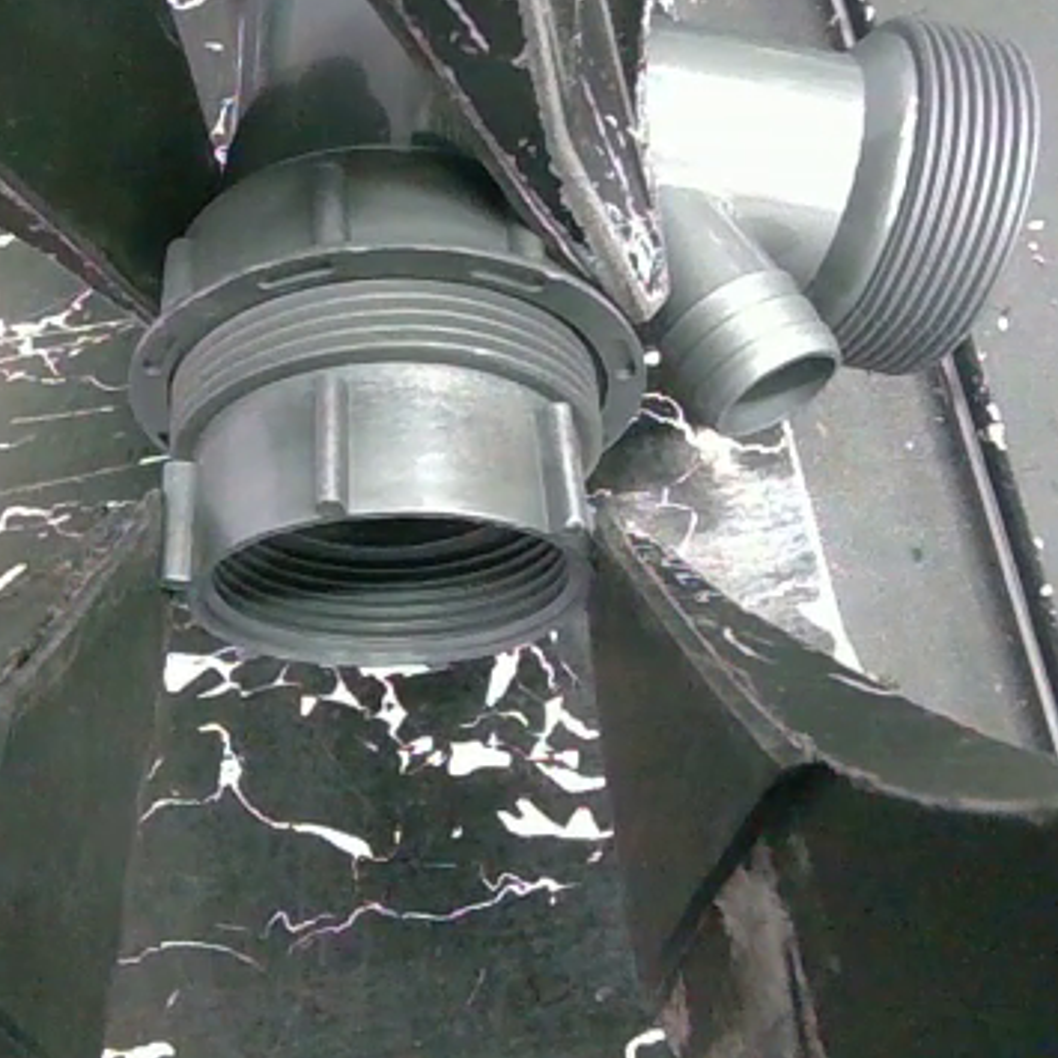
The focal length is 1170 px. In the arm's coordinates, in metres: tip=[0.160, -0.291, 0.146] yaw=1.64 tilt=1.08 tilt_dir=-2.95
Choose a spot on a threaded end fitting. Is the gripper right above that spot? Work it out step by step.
Threaded end fitting: at (955, 120)
Spot straight below the gripper: (376, 543)
Error right in the picture: about 0.081 m
Error up in the picture: about 0.063 m
Picture right, in the arm's axes = (cos(yaw), sin(yaw)) = (cos(1.64), sin(1.64)) = (-0.069, 0.998)
Picture up, in the arm's axes = (-sin(yaw), cos(yaw)) = (-0.998, -0.069)
Move = error right * picture right + error up * picture up = 0.081 * (-0.069, 0.998) + 0.063 * (-0.998, -0.069) = (-0.068, 0.076) m
Goal = tip + move = (0.160, -0.291) + (-0.068, 0.076) = (0.092, -0.215) m
Length of the move = sqrt((-0.068)^2 + 0.076^2) = 0.102 m
Lined up (within 0.02 m)? 0.102 >= 0.02, so no
